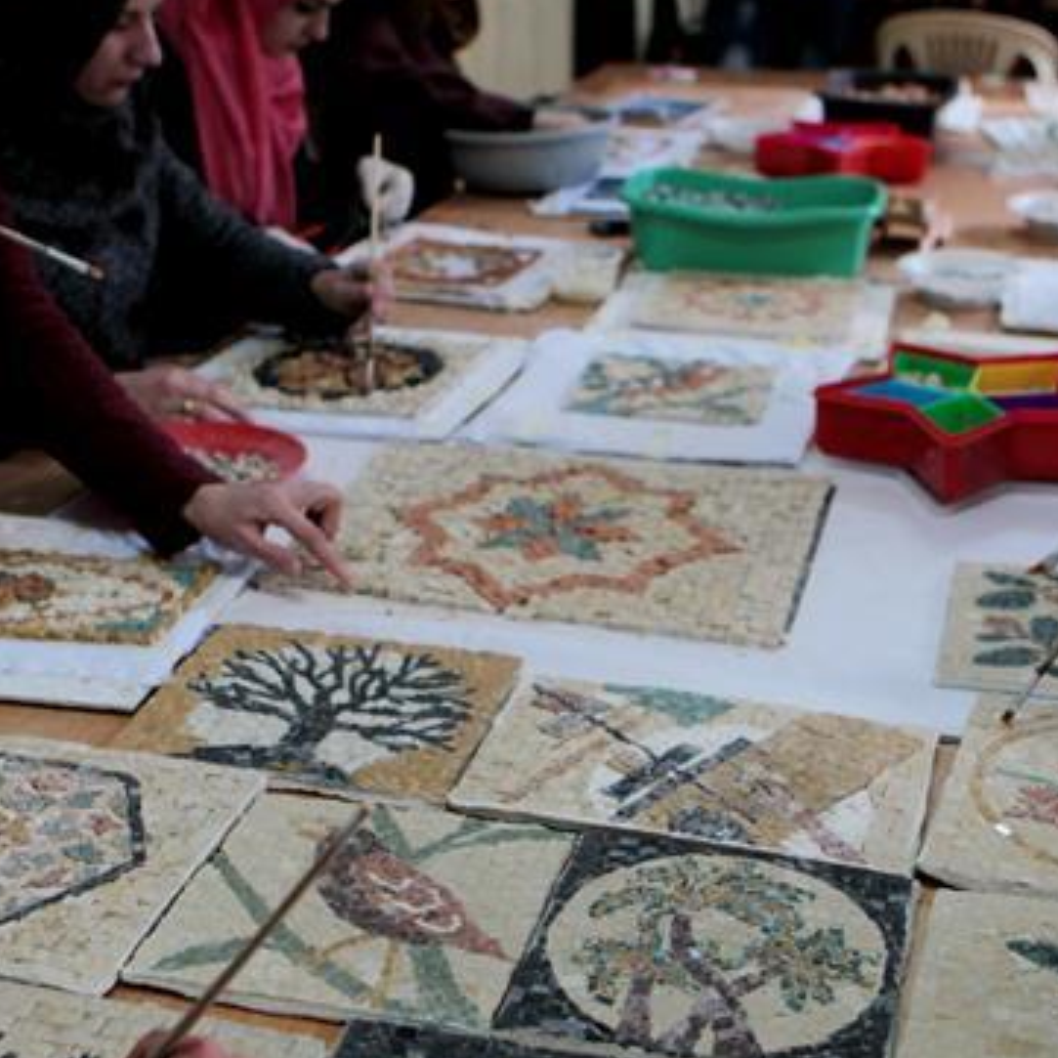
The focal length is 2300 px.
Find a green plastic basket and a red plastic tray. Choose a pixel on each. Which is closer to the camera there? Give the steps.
Green plastic basket: pixel (754, 221), depth ≈ 243.1 cm
Red plastic tray: pixel (971, 420), depth ≈ 190.2 cm
Compare the depths: 190.2 < 243.1
Closer to the camera: red plastic tray
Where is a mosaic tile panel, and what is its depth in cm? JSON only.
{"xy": [590, 540], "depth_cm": 178.8}
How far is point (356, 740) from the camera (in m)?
1.505
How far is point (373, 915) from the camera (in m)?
1.339
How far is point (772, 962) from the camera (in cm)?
130.8
